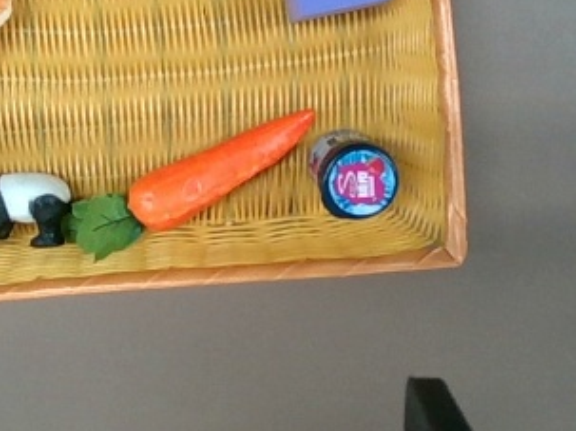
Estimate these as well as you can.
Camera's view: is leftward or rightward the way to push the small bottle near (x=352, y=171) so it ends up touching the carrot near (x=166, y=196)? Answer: leftward
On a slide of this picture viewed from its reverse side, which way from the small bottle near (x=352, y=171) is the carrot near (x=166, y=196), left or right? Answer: right
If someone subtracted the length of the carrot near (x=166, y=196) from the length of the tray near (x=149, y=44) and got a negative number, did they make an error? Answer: yes
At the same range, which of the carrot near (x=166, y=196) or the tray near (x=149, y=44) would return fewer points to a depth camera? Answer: the carrot
